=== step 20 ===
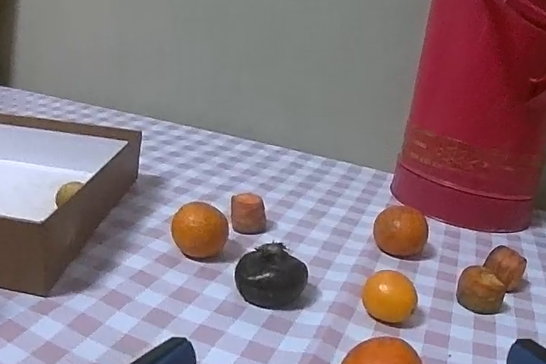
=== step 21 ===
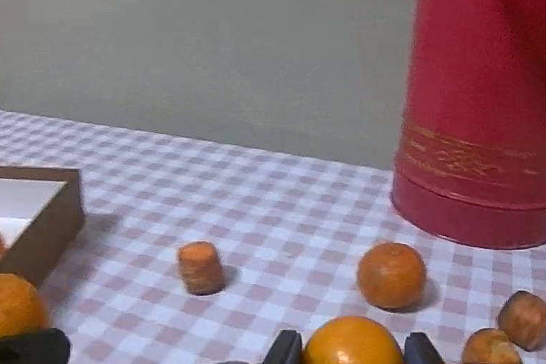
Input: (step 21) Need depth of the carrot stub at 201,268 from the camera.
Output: 31.4 centimetres
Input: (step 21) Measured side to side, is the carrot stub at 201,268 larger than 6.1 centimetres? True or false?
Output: false
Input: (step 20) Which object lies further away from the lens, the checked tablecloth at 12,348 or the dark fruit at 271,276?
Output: the dark fruit
